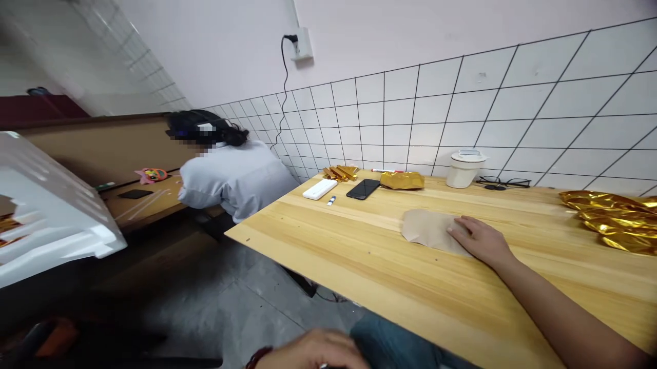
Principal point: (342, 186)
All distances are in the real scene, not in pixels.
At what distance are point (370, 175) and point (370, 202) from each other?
226mm

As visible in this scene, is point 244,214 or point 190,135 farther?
point 244,214

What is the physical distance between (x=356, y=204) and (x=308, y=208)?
0.168m

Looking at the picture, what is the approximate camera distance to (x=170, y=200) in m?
0.870

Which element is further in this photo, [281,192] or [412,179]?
[281,192]

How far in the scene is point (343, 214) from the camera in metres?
0.515

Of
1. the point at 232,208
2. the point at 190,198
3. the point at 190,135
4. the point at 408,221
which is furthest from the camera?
the point at 232,208

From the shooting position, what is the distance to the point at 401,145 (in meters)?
0.635

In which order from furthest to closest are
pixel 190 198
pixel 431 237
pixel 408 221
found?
pixel 190 198
pixel 408 221
pixel 431 237

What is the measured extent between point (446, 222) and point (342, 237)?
28.1 cm

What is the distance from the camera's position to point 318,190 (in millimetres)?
609

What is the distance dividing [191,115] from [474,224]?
987mm

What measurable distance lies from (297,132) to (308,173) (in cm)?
33.2

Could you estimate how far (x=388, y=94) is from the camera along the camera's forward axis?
0.534m

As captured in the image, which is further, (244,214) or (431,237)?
(244,214)

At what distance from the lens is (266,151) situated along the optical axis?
29.54 inches

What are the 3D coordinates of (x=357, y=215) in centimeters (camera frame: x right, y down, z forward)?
(4.7, 12.1, 50.2)

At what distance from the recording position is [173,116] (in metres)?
0.566

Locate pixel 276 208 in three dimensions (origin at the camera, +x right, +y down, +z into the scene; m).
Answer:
(-0.235, 0.105, 0.584)

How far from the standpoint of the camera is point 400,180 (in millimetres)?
618

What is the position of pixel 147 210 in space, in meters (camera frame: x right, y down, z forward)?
(-0.947, 0.157, 0.787)

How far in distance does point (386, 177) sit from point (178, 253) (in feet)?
5.488

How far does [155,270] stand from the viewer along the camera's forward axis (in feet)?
3.784
